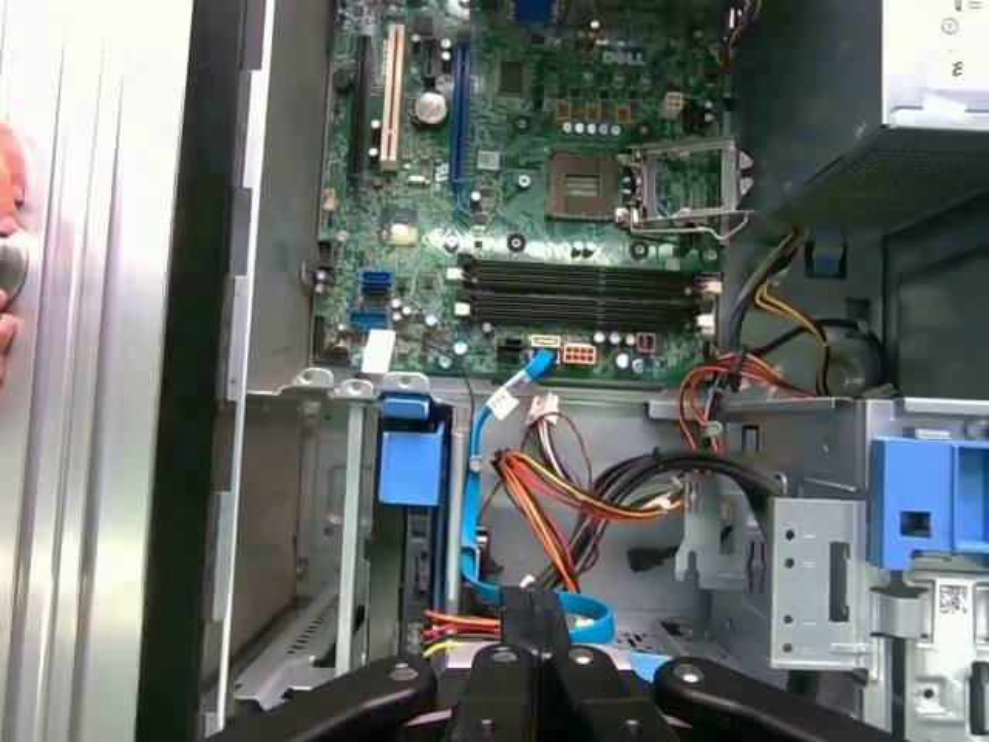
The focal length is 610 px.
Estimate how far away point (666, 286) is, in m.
0.36
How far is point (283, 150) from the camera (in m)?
0.31
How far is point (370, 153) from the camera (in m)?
0.36
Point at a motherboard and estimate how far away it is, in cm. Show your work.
Position in the image: (530, 169)
Edge pixels: (324, 173), (736, 195)
Span in pixels = √((736 − 324)² + (195 − 173)²) = 413 px
True span ≈ 24.4 cm
Depth = focal length × true span / span in pixels = 610 × 24.4 / 413 = 36.0 cm
